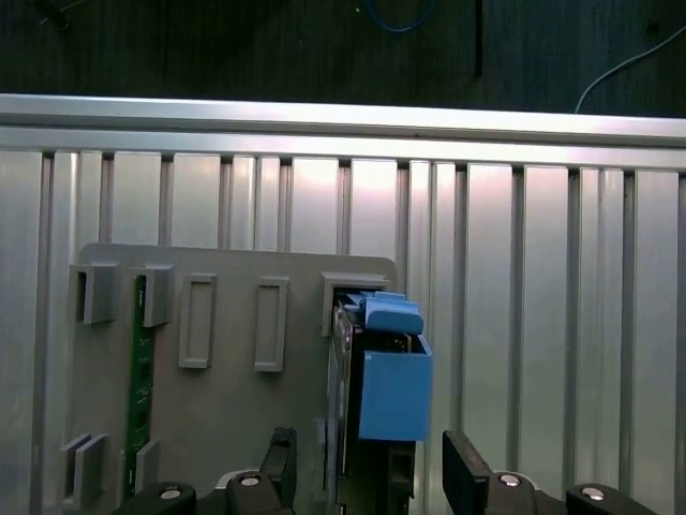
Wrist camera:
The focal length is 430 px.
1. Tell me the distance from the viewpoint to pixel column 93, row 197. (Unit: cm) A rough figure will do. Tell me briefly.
Depth: 28 cm.
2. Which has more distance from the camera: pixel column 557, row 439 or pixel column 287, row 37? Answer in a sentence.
Pixel column 287, row 37 is farther.
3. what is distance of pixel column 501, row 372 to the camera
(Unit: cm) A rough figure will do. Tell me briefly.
29 cm from the camera.
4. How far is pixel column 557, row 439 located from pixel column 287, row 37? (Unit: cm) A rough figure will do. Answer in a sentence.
I'd say 112 cm.
